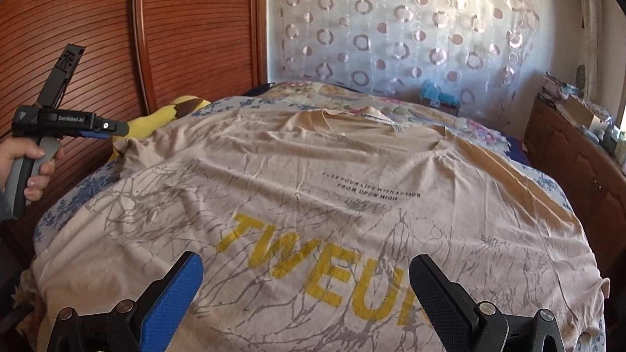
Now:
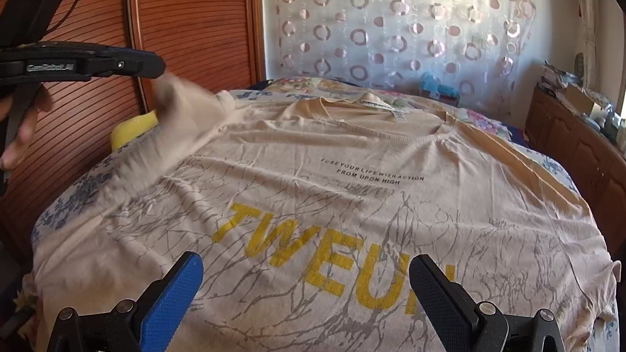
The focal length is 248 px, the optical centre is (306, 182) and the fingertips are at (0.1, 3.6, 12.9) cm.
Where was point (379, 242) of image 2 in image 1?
[375, 257]
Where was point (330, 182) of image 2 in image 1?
[330, 196]
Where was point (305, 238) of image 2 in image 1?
[305, 250]
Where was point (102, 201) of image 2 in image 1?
[105, 205]
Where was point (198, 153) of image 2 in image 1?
[202, 161]
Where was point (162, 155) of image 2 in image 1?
[166, 162]
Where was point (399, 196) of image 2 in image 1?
[396, 212]
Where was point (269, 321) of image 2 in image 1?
[271, 328]
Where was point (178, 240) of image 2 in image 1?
[183, 248]
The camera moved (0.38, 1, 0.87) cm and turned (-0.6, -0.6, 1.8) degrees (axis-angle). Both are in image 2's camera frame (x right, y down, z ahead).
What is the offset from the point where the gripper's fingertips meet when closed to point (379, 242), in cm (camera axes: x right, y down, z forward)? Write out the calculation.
Same point in image 1: (375, 257)
Lens distortion: too large to triangulate
Depth by eye ~ 16.3 cm
Right of the camera ~ 5.0 cm
Down from the camera ~ 4.2 cm
Offset = (right, down, depth) - fingertips = (5.0, 4.2, 16.3) - (0.1, 3.6, 12.9) = (4.9, 0.6, 3.4) cm
If I closed now, would that point be between the fingertips? no
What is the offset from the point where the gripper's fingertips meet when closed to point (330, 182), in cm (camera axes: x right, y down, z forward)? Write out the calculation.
Same point in image 1: (330, 196)
Lens distortion: small
Corrected for the turn = (330, 196) rotated by (0.6, 0.6, -1.8) degrees = (333, 193)
Parallax in y = 193 - 182 = 11 px
Pixels from centre = 193 - 182 = 11 px
Depth = (focal length * move down - pixels from centre * move ahead) / parallax = (248 * 1 - 11 * 0.87) / 11 = (248 - 9.57) / 11 = 238.43 / 11 = 21.7 cm
Right of the camera = (x - centre x) * depth / focal length = (330 - 306) * 21.7 / 248 = 2.1 cm
Down from the camera = (y - centre y) * depth / focal length = (182 - 182) * 21.7 / 248 = 0.0 cm
Offset = (right, down, depth) - fingertips = (2.1, 0.0, 21.7) - (0.1, 3.6, 12.9) = (2.0, -3.6, 8.8) cm
If I closed now, would that point be between the fingertips? no
